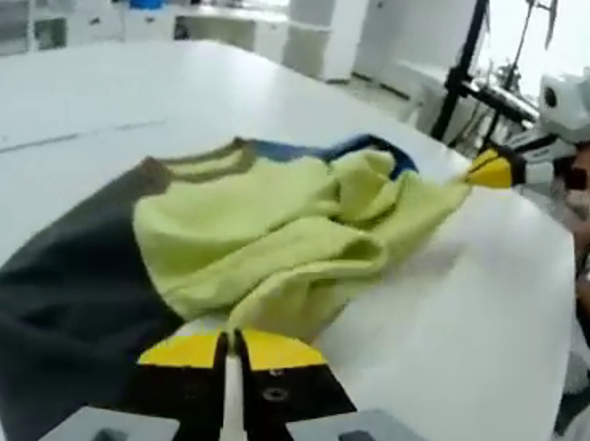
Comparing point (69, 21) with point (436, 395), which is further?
point (69, 21)

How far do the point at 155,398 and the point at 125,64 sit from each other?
29.65 inches

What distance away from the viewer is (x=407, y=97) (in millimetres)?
4318

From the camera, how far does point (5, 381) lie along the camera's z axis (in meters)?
0.114

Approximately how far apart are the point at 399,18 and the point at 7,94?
4.718m

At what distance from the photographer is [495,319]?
271 mm

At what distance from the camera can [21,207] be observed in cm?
22.3

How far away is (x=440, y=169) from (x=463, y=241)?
199mm

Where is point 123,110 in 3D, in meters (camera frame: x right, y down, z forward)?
(-0.243, -0.158, 0.424)

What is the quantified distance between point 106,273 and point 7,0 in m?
2.081

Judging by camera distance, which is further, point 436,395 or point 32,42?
point 32,42

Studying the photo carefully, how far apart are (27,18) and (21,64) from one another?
1.355 m

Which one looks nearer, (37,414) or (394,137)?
(37,414)

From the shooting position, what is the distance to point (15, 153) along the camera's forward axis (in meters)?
0.277

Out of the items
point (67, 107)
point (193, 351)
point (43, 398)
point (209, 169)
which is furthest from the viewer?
point (67, 107)

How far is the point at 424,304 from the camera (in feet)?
0.881

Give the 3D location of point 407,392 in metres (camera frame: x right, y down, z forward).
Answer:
(0.079, 0.114, 0.197)

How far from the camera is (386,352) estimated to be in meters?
0.221

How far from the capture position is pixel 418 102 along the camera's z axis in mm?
2073

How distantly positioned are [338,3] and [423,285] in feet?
13.260

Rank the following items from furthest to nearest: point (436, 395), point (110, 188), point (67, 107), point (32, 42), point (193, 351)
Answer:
1. point (32, 42)
2. point (67, 107)
3. point (110, 188)
4. point (436, 395)
5. point (193, 351)

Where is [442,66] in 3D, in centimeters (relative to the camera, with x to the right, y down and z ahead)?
(202.4, -192.3, 381.3)

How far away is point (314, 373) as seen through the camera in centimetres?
8.4
